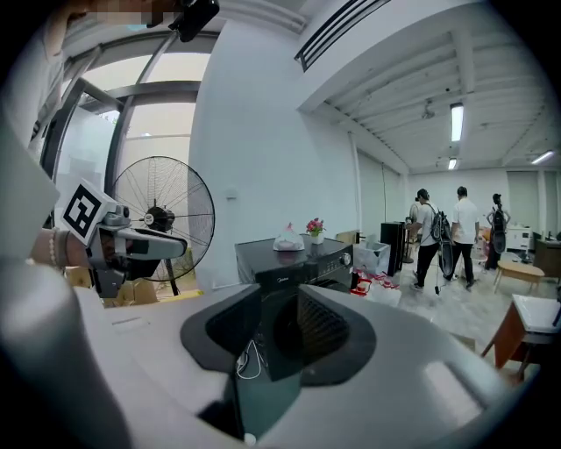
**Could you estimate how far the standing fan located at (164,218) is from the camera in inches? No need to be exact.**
approximately 26 inches

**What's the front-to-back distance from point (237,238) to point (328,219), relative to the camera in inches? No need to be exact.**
approximately 19 inches

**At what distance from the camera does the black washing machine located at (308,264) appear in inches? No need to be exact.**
approximately 21 inches

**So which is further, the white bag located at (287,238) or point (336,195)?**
point (336,195)

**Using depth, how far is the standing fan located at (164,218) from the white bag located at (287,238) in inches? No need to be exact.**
approximately 30 inches

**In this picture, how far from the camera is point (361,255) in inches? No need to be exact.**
approximately 62 inches

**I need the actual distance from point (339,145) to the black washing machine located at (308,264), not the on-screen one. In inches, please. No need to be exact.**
approximately 78 inches

